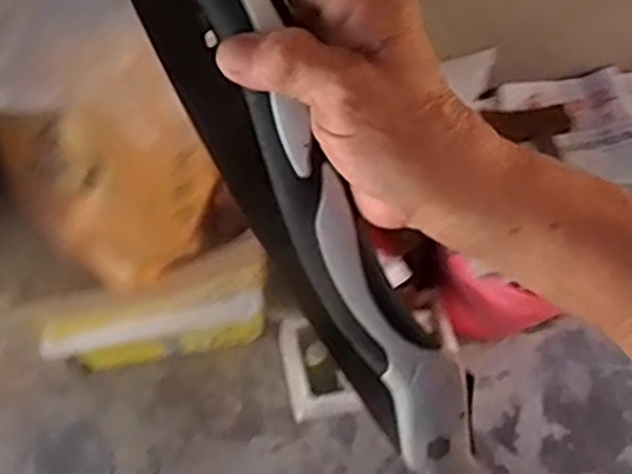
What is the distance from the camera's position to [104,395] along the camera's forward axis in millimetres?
1373

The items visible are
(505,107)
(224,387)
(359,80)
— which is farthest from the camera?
(224,387)

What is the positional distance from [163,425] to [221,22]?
3.915 feet

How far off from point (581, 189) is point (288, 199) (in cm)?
12.4

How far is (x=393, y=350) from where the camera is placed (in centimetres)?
36.3

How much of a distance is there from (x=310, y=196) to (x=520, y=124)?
0.870 m

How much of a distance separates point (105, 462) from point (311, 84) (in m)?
1.224

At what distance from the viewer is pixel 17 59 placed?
56.8 centimetres

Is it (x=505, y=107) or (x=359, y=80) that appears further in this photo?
(x=505, y=107)

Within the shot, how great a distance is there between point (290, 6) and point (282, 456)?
3.859ft

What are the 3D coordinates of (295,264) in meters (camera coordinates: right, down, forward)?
(-0.010, 0.013, 0.345)

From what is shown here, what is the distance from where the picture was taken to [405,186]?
295 mm

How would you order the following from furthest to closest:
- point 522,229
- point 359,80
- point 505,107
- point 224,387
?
point 224,387
point 505,107
point 522,229
point 359,80

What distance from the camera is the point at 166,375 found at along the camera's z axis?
4.599ft

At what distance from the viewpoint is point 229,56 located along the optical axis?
0.293 metres

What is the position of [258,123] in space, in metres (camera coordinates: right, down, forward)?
(-0.025, -0.048, 0.316)

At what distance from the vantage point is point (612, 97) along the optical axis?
45.65 inches

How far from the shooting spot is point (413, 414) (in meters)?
0.380

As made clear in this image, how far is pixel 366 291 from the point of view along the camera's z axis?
350 mm

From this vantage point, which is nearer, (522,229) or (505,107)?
(522,229)

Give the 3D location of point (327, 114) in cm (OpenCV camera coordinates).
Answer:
(0.4, -4.7, 28.5)

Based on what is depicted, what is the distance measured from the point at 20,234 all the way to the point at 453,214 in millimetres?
690

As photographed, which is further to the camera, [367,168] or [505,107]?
[505,107]
